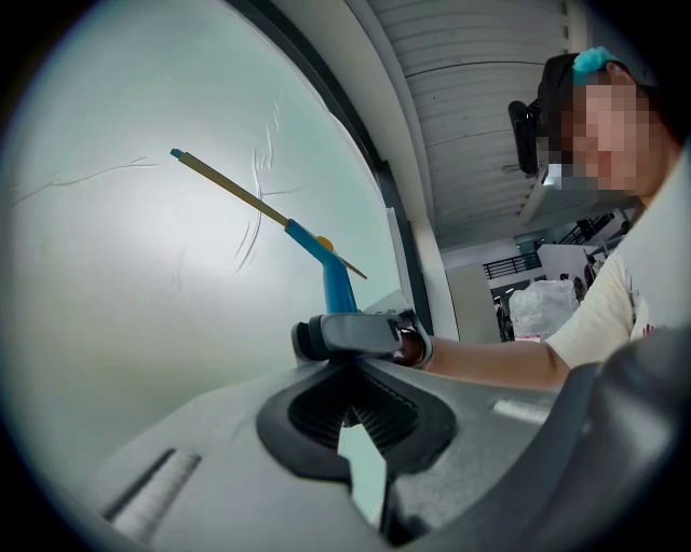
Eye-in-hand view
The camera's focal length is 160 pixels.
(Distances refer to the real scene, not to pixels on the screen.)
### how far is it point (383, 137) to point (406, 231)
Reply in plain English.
Estimated: 0.78 m.

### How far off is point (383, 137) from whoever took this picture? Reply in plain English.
Its depth is about 0.98 m.

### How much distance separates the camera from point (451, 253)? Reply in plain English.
It's 2.84 m away.

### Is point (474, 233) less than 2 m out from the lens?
No

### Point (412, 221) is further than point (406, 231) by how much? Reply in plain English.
Point (412, 221) sits 0.99 m further back.

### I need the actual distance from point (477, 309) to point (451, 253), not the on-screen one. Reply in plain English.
Around 1.85 m.

